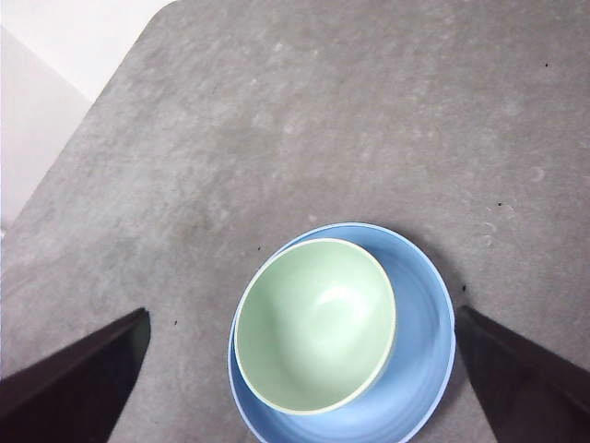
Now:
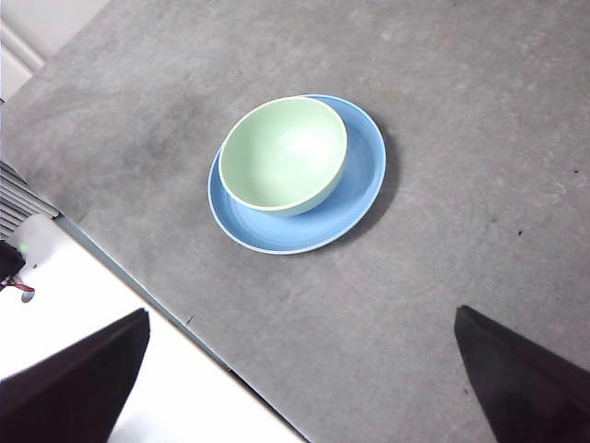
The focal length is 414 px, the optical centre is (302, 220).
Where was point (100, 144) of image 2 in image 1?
[45, 316]
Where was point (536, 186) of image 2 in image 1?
[465, 232]
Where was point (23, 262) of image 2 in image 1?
out of view
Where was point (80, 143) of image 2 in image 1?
[28, 320]
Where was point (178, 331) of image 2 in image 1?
out of view
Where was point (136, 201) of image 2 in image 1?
hidden
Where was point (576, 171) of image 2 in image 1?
[500, 203]
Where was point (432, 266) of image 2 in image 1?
hidden
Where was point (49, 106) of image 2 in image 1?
[0, 291]
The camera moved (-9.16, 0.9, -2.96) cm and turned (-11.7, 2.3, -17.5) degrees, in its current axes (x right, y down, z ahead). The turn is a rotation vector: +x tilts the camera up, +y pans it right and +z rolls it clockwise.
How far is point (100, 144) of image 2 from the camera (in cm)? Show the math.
In image 1: (45, 316)
Lens distortion: small
Without the rotation = (45, 316) rotated by (11.7, -2.3, 17.5) degrees = (19, 147)
Parallax in x = 19 - 100 = -81 px
Pixels from centre = 19 - 302 = -283 px
Depth = (focal length * move right - pixels from centre * move ahead) / parallax = (414 * (-9.16) - (-283) * (-2.96)) / (-81) = (-3792.24 - 837.68) / (-81) = -4629.92 / (-81) = 57.2 cm
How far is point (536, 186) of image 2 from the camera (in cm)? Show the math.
In image 1: (465, 232)
Lens distortion: small
Without the rotation = (465, 232) rotated by (11.7, -2.3, 17.5) degrees = (449, 194)
Parallax in x = 449 - 536 = -87 px
Pixels from centre = 449 - 302 = 147 px
Depth = (focal length * move right - pixels from centre * move ahead) / parallax = (414 * (-9.16) - 147 * (-2.96)) / (-87) = (-3792.24 - (-435.12)) / (-87) = -3357.12 / (-87) = 38.6 cm
